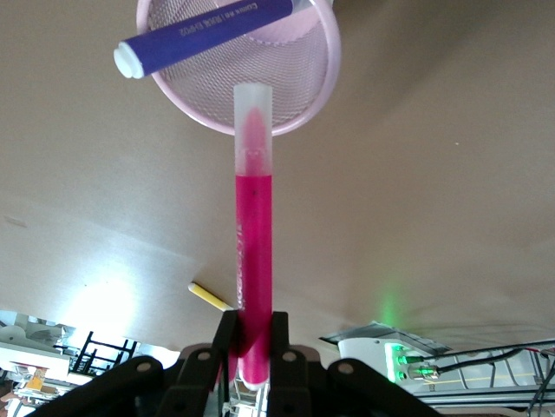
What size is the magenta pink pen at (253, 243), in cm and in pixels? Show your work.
True size ≈ 12.6 cm
Edge pixels: (253, 83), (253, 389)
Size in the image = 389 − 83 = 306 px
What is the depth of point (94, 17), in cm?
24.5
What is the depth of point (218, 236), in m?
0.483
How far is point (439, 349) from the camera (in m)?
0.782
